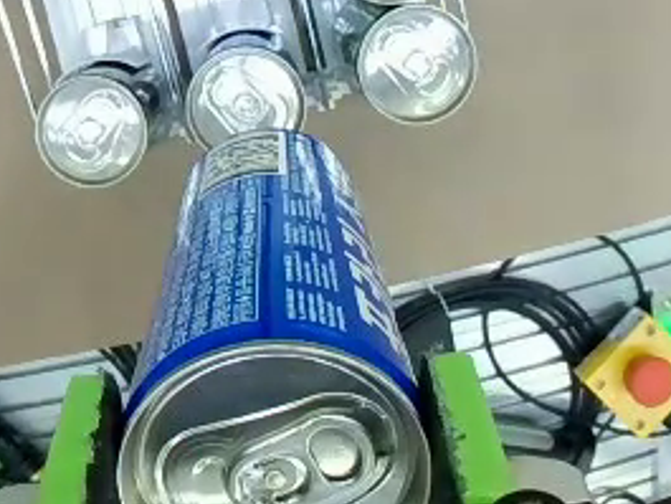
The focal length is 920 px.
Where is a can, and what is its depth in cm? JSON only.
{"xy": [264, 335], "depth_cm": 13.2}
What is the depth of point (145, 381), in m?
0.136
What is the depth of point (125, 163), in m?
0.416
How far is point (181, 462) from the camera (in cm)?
13.1
